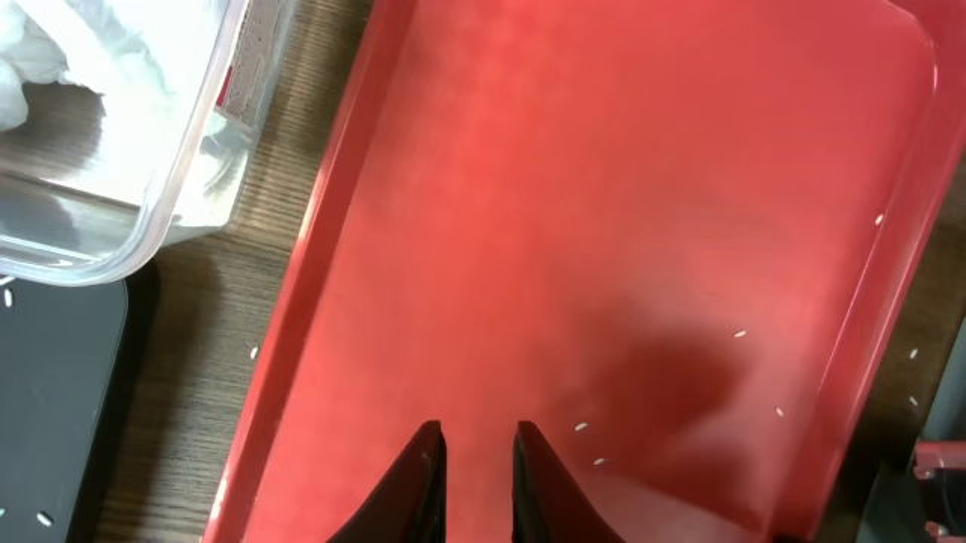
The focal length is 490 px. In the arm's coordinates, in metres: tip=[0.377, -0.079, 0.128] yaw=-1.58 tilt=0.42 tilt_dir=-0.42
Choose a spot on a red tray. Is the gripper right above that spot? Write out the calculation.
Red tray: at (639, 174)
Spot straight below the gripper: (429, 323)
Gap right in the picture ~ 0.102 m
Gap up in the picture ~ 0.073 m
Picture right, in the arm's axes = (cos(yaw), sin(yaw)) = (cos(-1.58), sin(-1.58)) = (-0.009, -1.000)
Picture up, in the arm's axes = (-sin(yaw), cos(yaw)) = (1.000, -0.009)
Move = gap right * picture right + gap up * picture up = 0.102 * (-0.009, -1.000) + 0.073 * (1.000, -0.009) = (0.072, -0.103) m
New position = tip + move = (0.377, -0.079) + (0.072, -0.103) = (0.449, -0.182) m
Distance to move = sqrt(0.072**2 + (-0.103)**2) = 0.126 m
Lined up (within 0.02 m)? 0.126 >= 0.02, so no
